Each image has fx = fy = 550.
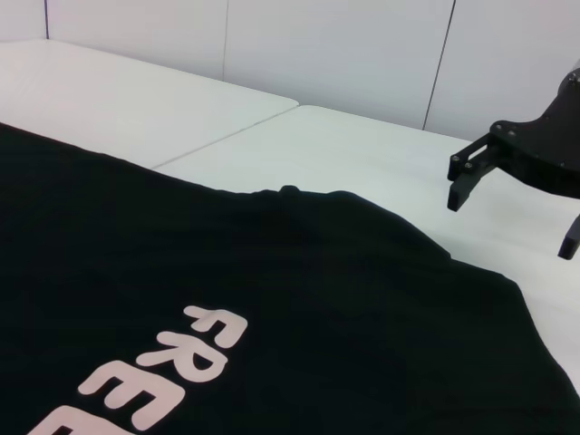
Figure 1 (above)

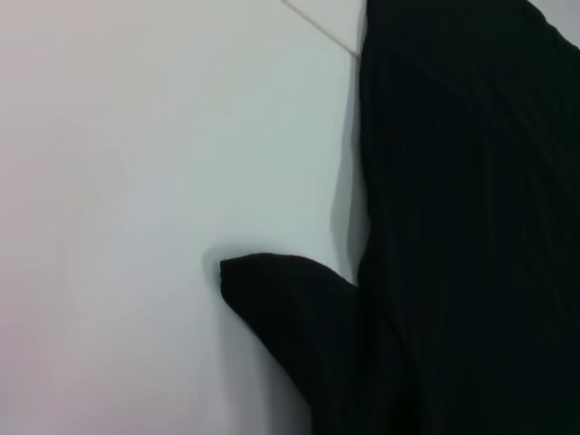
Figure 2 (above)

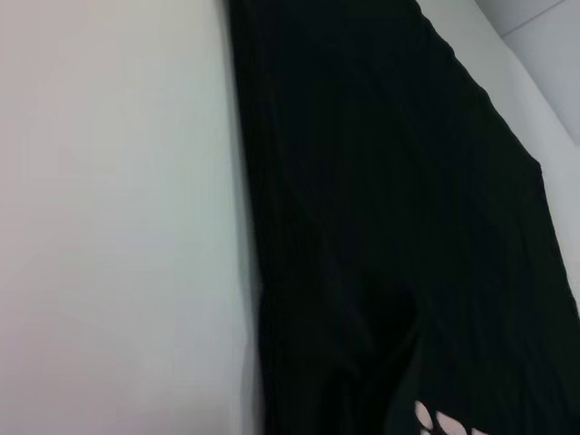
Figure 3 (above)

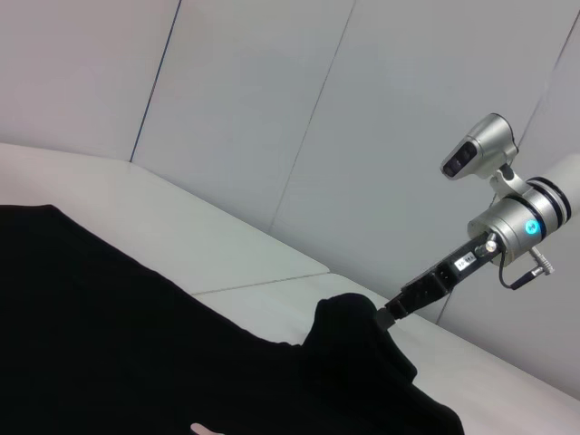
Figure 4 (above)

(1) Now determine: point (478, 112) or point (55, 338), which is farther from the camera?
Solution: point (478, 112)
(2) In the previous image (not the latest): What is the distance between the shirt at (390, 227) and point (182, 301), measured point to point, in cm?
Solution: 17.9
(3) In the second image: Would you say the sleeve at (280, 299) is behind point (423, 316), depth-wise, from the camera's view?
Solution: no
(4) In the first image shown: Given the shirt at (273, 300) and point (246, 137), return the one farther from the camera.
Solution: point (246, 137)
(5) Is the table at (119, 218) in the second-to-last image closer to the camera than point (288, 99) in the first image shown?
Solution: yes
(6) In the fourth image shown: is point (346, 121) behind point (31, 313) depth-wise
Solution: yes
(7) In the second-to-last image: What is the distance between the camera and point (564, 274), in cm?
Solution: 61.7
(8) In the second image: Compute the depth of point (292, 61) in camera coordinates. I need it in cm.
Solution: 29.5
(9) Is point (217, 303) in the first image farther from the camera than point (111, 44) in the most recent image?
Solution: no
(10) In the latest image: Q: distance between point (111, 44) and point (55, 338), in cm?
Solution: 77.6
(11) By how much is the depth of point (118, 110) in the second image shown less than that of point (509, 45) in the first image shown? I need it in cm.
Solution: 59.2
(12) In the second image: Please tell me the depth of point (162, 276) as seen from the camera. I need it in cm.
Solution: 19.5
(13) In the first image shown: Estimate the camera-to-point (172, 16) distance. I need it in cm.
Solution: 98.6
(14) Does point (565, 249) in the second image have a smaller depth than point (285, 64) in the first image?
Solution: yes
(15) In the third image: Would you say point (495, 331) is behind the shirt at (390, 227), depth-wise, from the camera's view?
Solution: yes
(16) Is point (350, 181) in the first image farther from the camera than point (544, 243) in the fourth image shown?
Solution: no
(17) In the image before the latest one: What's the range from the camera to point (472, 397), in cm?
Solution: 34.2
